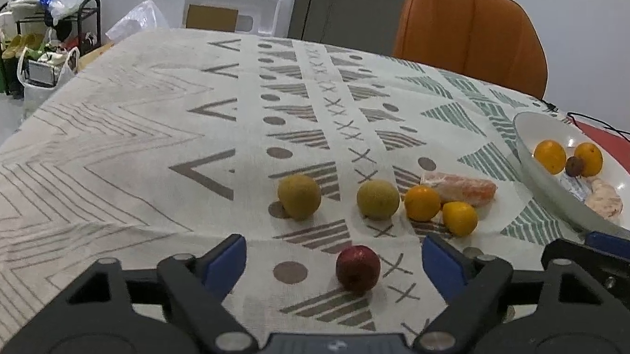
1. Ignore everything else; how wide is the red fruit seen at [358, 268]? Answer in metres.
~0.024 metres
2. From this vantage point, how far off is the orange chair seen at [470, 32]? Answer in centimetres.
~78.1 centimetres
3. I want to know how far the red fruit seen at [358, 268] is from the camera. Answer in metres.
~0.173 metres
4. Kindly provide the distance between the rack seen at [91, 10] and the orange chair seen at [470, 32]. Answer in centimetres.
~163.9 centimetres
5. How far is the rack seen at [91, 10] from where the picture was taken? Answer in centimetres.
~125.8 centimetres
